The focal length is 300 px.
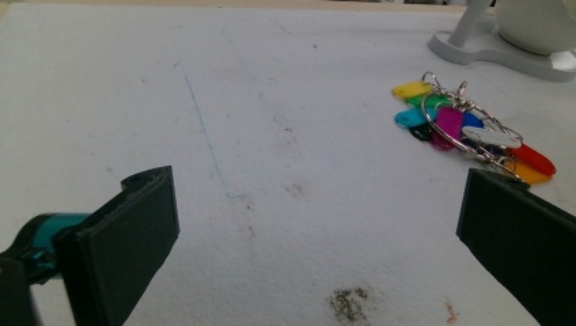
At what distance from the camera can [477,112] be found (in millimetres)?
298

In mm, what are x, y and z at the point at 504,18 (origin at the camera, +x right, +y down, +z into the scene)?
(292, -195, 394)

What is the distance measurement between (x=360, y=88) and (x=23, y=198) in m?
0.264

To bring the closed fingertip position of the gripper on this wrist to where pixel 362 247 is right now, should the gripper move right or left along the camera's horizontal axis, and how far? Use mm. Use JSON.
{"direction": "right", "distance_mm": 34}

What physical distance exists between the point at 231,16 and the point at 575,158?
1.242 feet

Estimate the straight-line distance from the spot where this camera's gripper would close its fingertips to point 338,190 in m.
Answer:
0.089

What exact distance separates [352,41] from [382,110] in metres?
0.130

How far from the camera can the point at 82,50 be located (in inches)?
9.63

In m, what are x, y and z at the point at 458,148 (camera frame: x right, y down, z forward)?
(0.139, -0.012, 0.239)

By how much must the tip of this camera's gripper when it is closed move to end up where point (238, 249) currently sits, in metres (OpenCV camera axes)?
(-0.036, 0.039, 0.046)

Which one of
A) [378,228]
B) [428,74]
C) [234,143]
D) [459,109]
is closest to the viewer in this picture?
[378,228]

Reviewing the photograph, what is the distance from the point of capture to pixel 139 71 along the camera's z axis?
24.1 cm

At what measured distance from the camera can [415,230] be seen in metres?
0.188

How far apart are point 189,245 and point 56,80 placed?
0.557 ft

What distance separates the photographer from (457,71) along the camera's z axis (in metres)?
0.354

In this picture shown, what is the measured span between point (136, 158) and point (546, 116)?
40.7 cm

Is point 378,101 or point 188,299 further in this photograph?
point 378,101

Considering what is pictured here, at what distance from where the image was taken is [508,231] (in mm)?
71

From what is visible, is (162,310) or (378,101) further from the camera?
(378,101)

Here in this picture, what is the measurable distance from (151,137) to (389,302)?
17.7 centimetres

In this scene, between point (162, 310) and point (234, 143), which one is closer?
point (162, 310)

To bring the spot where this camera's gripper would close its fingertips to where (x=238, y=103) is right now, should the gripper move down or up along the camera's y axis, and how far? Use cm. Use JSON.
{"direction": "up", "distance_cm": 5.5}

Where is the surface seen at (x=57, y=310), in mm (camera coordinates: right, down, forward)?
(-91, 58, 116)

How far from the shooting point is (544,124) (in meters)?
0.309

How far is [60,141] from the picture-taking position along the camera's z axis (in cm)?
18.3

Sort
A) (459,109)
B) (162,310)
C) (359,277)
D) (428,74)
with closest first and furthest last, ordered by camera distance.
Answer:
1. (162,310)
2. (359,277)
3. (459,109)
4. (428,74)

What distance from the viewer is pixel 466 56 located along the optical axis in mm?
364
